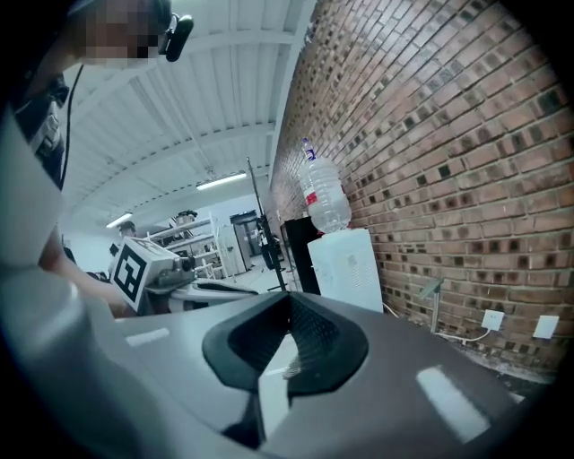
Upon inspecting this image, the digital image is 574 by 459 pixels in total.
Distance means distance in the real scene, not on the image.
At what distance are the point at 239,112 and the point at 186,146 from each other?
103.4 centimetres

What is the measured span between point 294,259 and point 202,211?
3.948 m

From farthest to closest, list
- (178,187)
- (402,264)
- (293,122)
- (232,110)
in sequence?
(178,187) > (232,110) > (293,122) > (402,264)

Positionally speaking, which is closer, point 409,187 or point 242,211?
point 409,187

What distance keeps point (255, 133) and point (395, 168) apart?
7.457ft

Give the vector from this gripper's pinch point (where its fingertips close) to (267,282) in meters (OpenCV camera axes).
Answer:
(-0.478, 1.169, 2.755)

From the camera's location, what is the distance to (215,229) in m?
3.151

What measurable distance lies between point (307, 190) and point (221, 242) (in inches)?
133.59

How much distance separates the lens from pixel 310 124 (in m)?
1.030

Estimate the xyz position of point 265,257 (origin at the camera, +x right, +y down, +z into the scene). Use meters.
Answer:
(-0.750, 0.915, 4.045)

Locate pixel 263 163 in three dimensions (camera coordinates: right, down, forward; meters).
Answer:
(-0.697, -1.700, 3.353)

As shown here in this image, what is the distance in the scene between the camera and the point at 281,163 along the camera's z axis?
2.218 m

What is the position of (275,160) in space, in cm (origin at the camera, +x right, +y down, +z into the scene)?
(-27.2, -132.1, 250.6)

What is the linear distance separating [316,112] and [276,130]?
1278 mm

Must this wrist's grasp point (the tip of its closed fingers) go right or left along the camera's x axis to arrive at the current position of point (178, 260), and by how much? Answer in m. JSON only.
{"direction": "left", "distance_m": 0.152}

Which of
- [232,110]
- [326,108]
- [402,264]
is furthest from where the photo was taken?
[232,110]

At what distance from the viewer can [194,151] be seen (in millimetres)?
1836

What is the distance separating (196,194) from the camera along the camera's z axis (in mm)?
3317

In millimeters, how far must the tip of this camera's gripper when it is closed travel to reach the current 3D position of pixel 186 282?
147

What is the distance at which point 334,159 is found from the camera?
3.034 feet

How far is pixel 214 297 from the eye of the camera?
0.415 ft

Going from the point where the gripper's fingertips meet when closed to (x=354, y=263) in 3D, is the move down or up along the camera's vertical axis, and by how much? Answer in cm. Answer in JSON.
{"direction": "down", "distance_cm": 12.8}

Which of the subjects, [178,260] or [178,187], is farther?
[178,187]

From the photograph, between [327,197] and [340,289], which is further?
[327,197]

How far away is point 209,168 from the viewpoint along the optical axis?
8.900 ft

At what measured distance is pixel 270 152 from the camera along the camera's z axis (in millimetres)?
2955

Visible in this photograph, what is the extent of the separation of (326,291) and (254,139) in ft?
9.135
